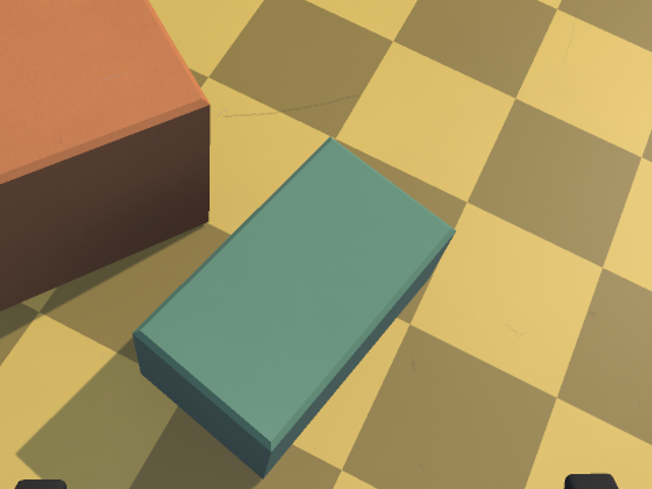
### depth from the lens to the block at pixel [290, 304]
18.3 centimeters

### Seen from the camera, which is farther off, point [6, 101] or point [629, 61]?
point [629, 61]

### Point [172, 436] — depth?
19.7 centimeters

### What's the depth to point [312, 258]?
18.8 centimeters

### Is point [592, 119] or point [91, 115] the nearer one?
point [91, 115]

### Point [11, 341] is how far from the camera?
20.2 centimeters

